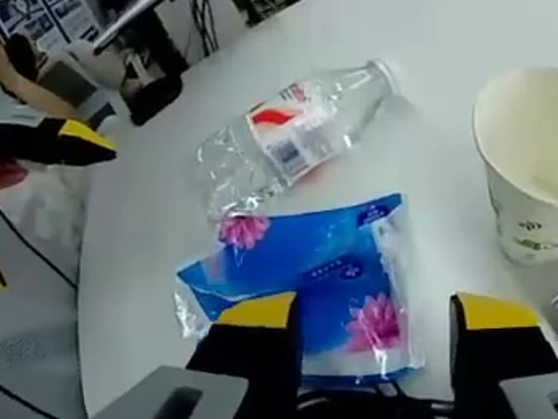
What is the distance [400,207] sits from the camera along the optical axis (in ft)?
0.602

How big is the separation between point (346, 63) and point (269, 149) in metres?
0.158

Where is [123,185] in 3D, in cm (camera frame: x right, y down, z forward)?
(-19.6, -2.1, 39.7)

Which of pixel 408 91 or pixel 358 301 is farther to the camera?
pixel 408 91

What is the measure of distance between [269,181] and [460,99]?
0.152 m

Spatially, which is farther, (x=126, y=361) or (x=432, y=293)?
(x=126, y=361)

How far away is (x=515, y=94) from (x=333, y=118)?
121 mm

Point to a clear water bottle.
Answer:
(291, 136)

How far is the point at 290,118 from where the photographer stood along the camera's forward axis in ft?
0.690

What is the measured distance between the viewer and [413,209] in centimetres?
19.1

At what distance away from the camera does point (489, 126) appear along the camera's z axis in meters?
0.109

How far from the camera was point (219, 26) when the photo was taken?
5.210ft

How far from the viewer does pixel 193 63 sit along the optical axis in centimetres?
179.5

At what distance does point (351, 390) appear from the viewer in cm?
14.3

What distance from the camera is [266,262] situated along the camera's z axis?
21.1 cm

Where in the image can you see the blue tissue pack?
[296,287]

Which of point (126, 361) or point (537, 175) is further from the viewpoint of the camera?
point (126, 361)

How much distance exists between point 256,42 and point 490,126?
1.364 ft

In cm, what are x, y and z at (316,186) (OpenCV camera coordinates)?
(2.6, -1.6, 24.0)
